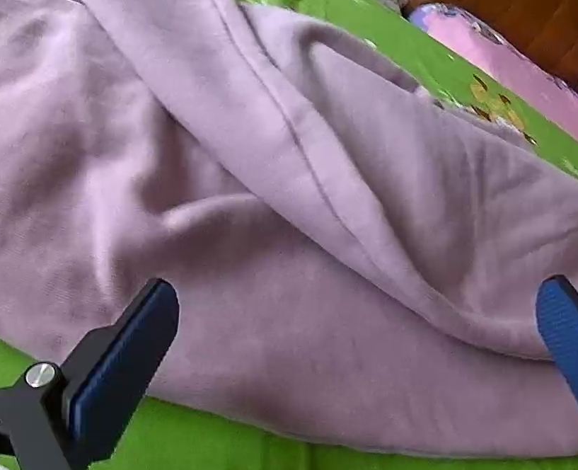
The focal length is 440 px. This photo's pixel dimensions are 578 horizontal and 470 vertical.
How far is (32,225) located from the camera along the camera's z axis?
5.15 inches

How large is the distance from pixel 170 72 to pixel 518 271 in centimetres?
23.7

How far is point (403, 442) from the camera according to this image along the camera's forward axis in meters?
0.153

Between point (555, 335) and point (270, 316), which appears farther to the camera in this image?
point (270, 316)

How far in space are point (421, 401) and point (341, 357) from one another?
4.0 cm

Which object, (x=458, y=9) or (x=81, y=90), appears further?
(x=458, y=9)

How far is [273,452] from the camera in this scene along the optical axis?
0.134 meters

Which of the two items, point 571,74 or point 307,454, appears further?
point 571,74

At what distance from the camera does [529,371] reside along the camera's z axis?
20.7 centimetres

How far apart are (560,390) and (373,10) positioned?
451mm

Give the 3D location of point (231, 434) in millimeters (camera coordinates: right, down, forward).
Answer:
(-20, 66, 132)

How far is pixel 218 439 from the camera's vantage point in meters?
0.130

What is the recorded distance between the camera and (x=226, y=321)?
152mm

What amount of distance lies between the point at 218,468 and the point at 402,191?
16.1 centimetres

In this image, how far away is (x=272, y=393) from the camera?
14.5cm

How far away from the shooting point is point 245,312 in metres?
0.158

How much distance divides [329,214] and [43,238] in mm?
108

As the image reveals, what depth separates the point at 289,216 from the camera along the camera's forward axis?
0.180 m

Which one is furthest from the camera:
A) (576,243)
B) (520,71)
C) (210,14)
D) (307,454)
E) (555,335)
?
(520,71)

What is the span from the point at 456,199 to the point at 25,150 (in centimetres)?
22.0

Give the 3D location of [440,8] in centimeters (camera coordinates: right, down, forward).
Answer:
(48.7, -74.0, 123.3)

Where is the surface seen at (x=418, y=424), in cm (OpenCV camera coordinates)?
(4.9, 7.9, 16.0)

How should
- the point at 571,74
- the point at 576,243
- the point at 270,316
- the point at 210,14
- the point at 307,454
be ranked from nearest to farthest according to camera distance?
the point at 307,454
the point at 270,316
the point at 210,14
the point at 576,243
the point at 571,74
